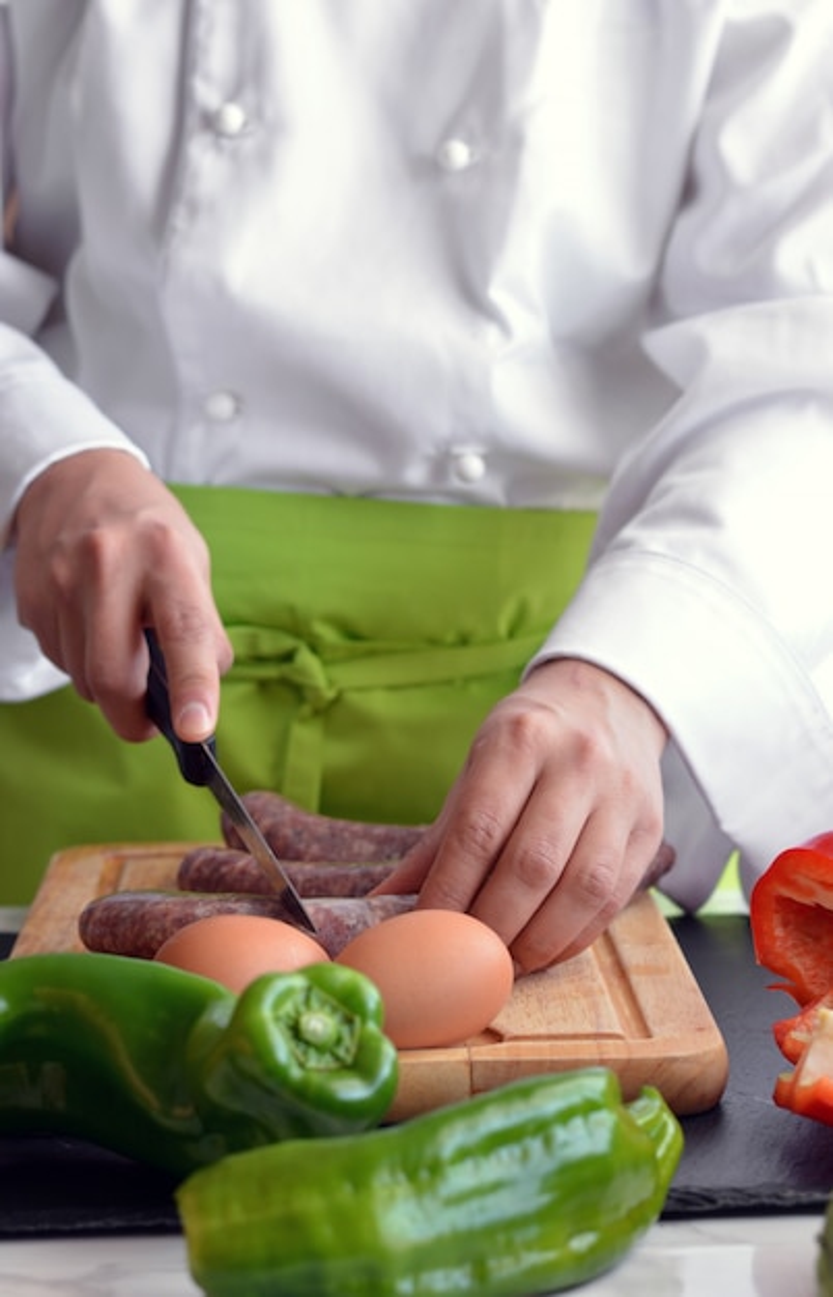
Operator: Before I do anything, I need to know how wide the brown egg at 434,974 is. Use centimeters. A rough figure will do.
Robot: That'd be about 4 centimetres.
